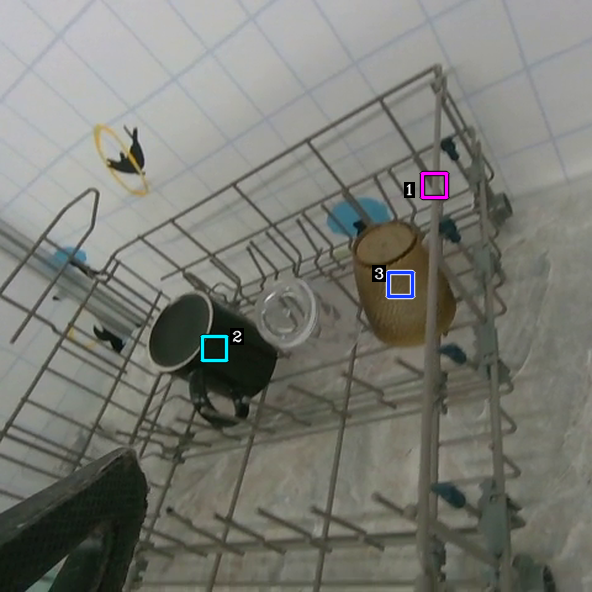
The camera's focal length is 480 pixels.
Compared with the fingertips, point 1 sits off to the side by 3.7 centimetres to the right.
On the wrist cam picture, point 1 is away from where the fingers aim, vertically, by 0.3 centimetres up.
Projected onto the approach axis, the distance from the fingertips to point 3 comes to 23.9 centimetres.
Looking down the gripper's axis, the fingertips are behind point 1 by 23.3 centimetres.
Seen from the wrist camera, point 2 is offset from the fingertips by 14.0 centimetres to the left.
